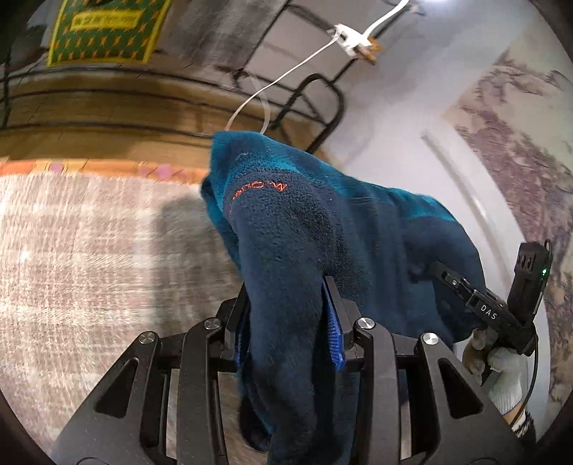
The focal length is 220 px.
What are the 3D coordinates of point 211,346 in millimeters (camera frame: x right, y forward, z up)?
(-28, 71, -44)

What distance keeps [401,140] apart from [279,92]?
1.933ft

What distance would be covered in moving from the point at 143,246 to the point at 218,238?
0.213ft

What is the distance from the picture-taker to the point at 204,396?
0.160ft

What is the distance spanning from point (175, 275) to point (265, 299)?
0.299 ft

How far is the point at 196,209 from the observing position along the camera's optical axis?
0.18 m

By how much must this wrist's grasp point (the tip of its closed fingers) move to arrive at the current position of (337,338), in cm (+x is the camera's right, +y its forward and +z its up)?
(2.0, -5.2, -0.9)

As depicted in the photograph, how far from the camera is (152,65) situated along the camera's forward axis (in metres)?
0.39

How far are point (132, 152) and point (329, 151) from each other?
1014 millimetres

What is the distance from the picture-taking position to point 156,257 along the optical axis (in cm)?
14.0

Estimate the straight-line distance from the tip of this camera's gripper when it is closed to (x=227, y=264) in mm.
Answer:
65

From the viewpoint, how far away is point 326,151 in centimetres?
122.4

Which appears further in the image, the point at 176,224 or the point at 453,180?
the point at 453,180

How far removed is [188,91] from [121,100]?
308 millimetres

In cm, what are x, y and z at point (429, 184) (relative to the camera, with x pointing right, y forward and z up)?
(57.6, 74.6, 17.6)

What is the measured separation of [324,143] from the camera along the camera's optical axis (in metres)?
1.24

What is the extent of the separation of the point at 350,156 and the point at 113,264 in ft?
3.76

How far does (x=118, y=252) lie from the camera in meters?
0.12

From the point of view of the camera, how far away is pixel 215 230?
0.18m

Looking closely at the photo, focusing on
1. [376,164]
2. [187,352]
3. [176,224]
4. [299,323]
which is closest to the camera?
[187,352]

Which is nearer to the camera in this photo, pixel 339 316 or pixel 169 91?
pixel 339 316

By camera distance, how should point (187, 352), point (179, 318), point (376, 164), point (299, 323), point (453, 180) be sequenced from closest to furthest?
point (187, 352), point (299, 323), point (179, 318), point (453, 180), point (376, 164)

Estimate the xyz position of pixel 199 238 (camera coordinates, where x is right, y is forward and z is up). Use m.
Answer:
(-0.071, 0.171, -0.008)

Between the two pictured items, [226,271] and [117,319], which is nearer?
[117,319]

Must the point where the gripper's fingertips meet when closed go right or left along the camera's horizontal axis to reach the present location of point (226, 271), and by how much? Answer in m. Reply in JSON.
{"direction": "left", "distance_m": 0.047}

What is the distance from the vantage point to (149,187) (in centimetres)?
16.6

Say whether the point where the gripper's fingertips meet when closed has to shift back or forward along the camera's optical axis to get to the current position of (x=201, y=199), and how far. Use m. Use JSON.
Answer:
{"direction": "forward", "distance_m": 0.063}
